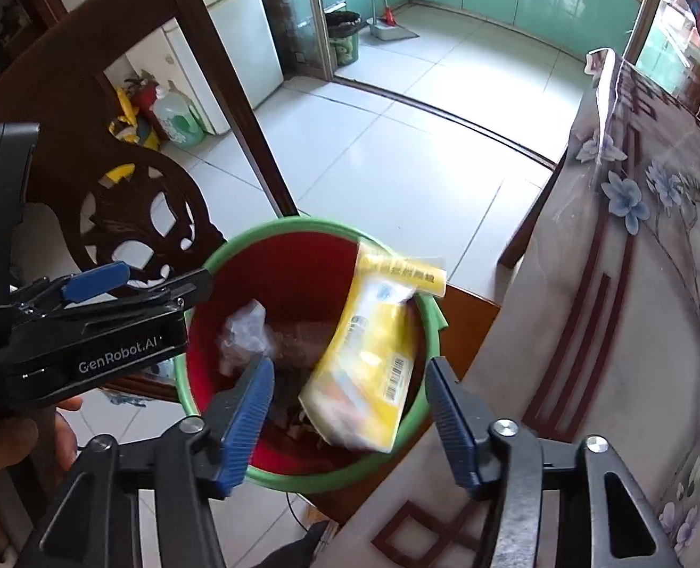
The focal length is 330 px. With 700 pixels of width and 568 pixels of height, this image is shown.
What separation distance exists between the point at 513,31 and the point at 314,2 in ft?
5.195

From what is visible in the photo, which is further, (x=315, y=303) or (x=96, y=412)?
(x=96, y=412)

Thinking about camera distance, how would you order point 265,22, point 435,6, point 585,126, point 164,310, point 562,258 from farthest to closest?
point 435,6
point 265,22
point 585,126
point 562,258
point 164,310

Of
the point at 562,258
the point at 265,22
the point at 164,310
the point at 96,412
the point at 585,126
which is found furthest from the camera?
the point at 265,22

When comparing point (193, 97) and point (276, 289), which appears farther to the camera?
point (193, 97)

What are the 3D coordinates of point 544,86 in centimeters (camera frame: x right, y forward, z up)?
(108.8, 133.8, 108.6)

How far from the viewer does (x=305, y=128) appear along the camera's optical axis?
51.22 inches

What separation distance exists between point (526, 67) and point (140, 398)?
2239 mm

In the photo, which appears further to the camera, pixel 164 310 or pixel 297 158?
pixel 297 158

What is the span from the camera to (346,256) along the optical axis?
32.0cm

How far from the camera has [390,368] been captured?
0.770 ft

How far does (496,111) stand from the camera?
1258 millimetres

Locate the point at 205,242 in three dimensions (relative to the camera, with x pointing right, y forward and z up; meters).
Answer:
(-0.184, 0.389, 0.052)

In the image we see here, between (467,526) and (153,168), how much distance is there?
41.2 centimetres

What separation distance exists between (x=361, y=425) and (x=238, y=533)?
903 mm

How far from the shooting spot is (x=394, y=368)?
0.236 meters

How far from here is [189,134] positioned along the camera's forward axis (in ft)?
4.250

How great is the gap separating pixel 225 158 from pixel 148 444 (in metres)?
1.441

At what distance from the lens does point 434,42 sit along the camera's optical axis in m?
1.550

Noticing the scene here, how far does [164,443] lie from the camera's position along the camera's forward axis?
0.216 ft

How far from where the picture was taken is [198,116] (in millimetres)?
1257

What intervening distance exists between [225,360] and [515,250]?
0.854 m

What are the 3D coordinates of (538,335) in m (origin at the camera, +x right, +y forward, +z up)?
(0.117, 0.178, -0.033)
